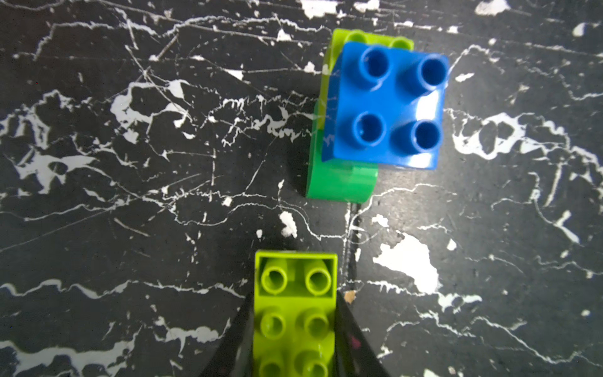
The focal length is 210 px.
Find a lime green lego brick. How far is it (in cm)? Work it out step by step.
Position in the image: (296, 276)
Endpoints: (254, 313), (334, 315)
Span in pixels = sqrt((334 - 254)^2 + (315 - 313)^2) = 80 px
Physical span: about 3.0 cm
Depth = focal length * physical span / span in pixels = 210 * 3.0 / 80 = 7.9 cm
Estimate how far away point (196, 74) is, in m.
0.112
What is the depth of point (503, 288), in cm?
12.4
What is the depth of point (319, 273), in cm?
8.5
